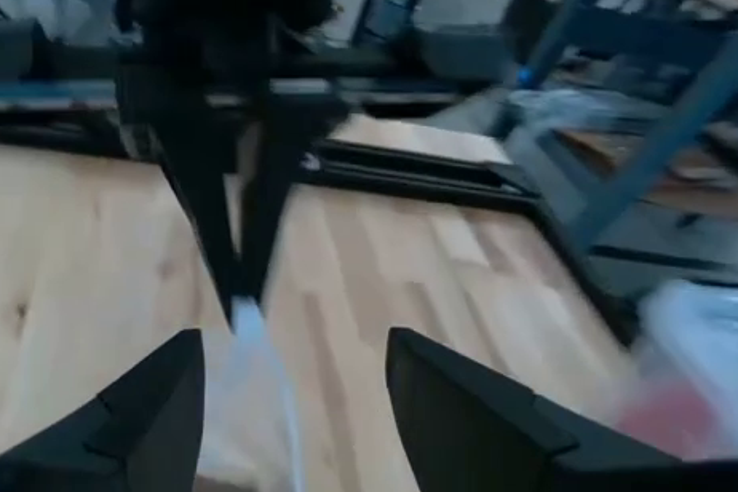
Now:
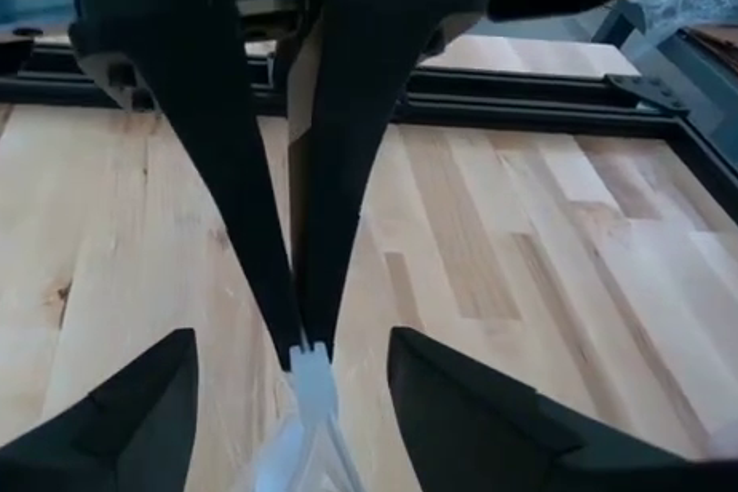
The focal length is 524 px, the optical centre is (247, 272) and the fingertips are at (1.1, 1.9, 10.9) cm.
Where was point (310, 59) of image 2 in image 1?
[262, 138]
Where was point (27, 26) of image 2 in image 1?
[84, 102]
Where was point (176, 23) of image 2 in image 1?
[184, 111]
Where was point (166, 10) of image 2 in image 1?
[180, 104]
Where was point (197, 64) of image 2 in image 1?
[193, 135]
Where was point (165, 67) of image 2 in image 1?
[175, 135]
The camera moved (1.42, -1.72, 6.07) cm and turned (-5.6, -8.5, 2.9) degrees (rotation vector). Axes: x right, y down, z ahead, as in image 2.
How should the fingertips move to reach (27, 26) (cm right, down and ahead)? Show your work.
In image 1: (84, 102)
Lens distortion: small
Without the rotation = (84, 102) rotated by (5.6, 8.5, -2.9) degrees = (152, 57)
Parallax in x = 152 - 27 = 125 px
Pixels from centre = 152 - 247 = -95 px
Depth = (focal length * move right - pixels from centre * move ahead) / parallax = (524 * 1.42 - (-95) * 6.07) / 125 = (744.08 - (-576.65)) / 125 = 1320.73 / 125 = 10.6 cm
Right of the camera = (x - centre x) * depth / focal length = (27 - 247) * 10.6 / 524 = -4.5 cm
Down from the camera = (y - centre y) * depth / focal length = (26 - 272) * 10.6 / 524 = -5.0 cm
From the fingertips = (right, down, depth) - fingertips = (-4.5, -5.0, 10.6) - (1.1, 1.9, 10.9) = (-5.6, -6.9, -0.3) cm
Between the fingers? no
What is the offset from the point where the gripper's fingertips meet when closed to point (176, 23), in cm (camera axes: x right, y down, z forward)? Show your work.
In image 1: (184, 111)
Lens distortion: small
Without the rotation = (184, 111) rotated by (5.6, 8.5, -2.9) degrees = (252, 56)
Parallax in x = 252 - 176 = 76 px
Pixels from centre = 252 - 247 = 5 px
Depth = (focal length * move right - pixels from centre * move ahead) / parallax = (524 * 1.42 - 5 * 6.07) / 76 = (744.08 - 30.35) / 76 = 713.73 / 76 = 9.4 cm
Right of the camera = (x - centre x) * depth / focal length = (176 - 247) * 9.4 / 524 = -1.3 cm
Down from the camera = (y - centre y) * depth / focal length = (23 - 272) * 9.4 / 524 = -4.5 cm
From the fingertips = (right, down, depth) - fingertips = (-1.3, -4.5, 9.4) - (1.1, 1.9, 10.9) = (-2.4, -6.4, -1.5) cm
Between the fingers? no
